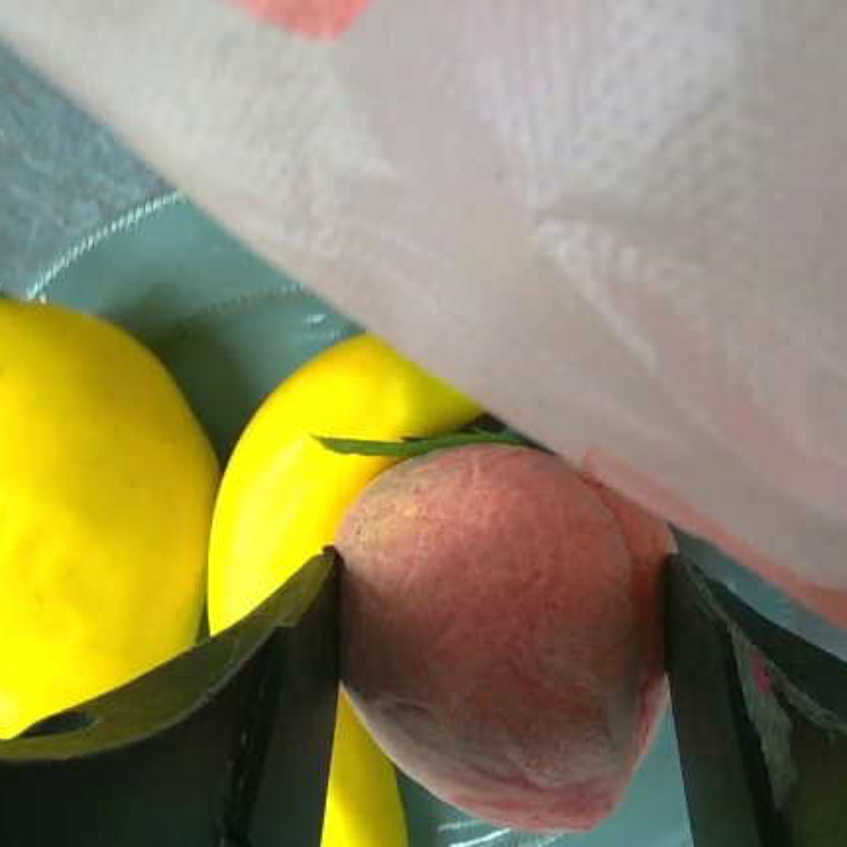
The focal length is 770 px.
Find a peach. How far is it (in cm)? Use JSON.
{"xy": [494, 627], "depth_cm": 12.8}
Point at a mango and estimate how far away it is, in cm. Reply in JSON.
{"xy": [52, 502], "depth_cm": 14.9}
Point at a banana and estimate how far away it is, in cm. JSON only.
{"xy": [305, 511], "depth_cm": 16.0}
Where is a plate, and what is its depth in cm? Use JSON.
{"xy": [130, 266], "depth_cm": 19.3}
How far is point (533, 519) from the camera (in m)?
0.133
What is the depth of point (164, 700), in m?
0.082
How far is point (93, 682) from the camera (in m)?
0.170
